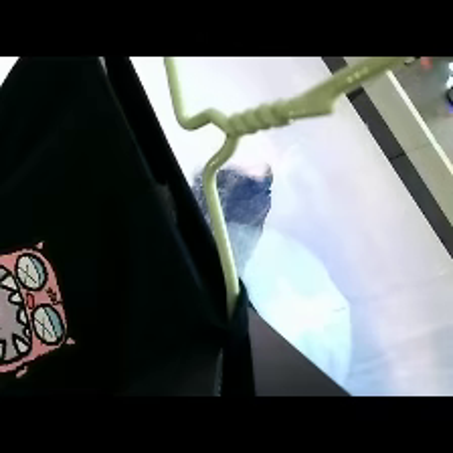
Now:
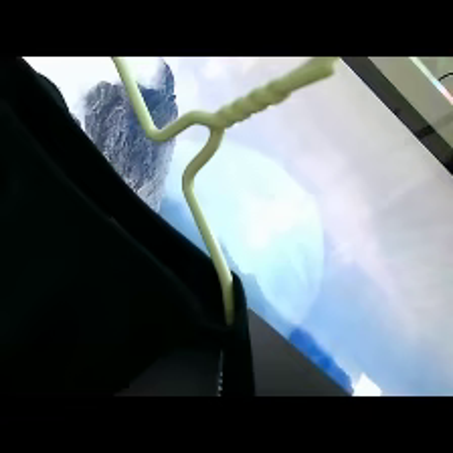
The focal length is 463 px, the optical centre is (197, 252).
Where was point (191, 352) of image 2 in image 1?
on the gripper
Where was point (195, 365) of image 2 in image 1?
on the gripper
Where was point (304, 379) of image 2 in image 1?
on the gripper
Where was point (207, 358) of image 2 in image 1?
on the gripper
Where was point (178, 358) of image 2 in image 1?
on the gripper
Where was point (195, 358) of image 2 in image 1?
on the gripper
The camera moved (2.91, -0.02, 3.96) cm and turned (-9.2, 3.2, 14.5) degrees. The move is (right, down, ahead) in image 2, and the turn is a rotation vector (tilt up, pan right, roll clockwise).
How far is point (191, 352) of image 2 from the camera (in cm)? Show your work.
Match in image 1: it moves with the camera, so can't triangulate
Estimated depth ≈ 12.3 cm
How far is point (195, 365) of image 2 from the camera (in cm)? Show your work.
Match in image 1: it moves with the camera, so can't triangulate
Estimated depth ≈ 11.7 cm
